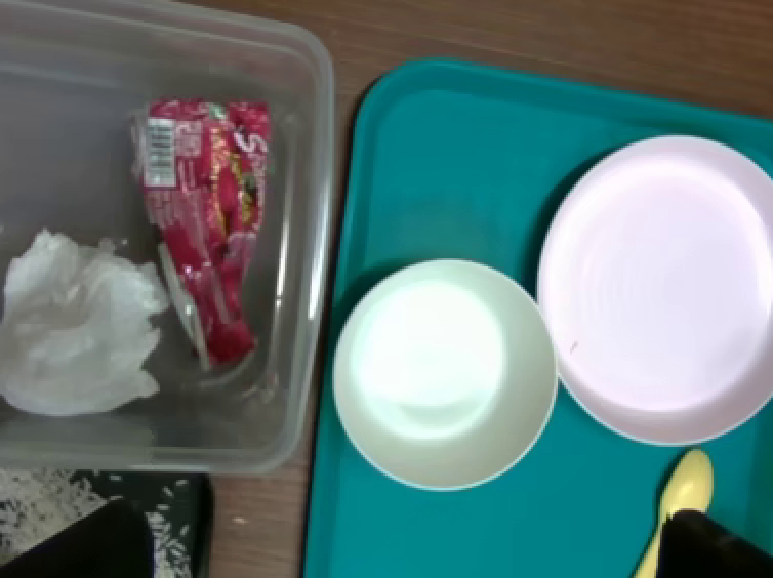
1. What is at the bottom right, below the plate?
A yellow spoon
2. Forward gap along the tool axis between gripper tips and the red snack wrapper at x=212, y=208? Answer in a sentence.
That'd be 0.261 m.
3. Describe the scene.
A teal tray on a brown wood-look surface holds a pale bowl, a light pinkish plate and a yellow spoon. To its left, a clear plastic container holds a red wrapper and a crumpled white tissue. Below the container is a dark tray with white grains that look like rice, and dark gripper tips show at the bottom edge.
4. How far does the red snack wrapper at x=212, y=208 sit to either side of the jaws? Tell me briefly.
Just about 0.101 m to the left.
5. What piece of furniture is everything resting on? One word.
Table
